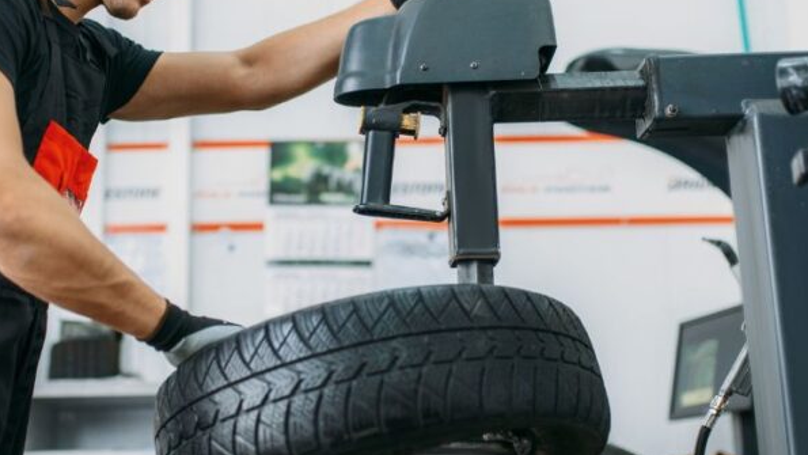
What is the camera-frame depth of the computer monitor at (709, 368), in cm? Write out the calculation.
Edge pixels: (701, 316), (701, 417)
Actual span across the line of sight ≈ 27.1 cm
Span in pixels = 417 − 316 = 101 px
Focal length ≈ 1150 px
Distance from the camera = focal length × actual span ÷ span in pixels = 1150 × 27.1 ÷ 101 = 308.6 cm
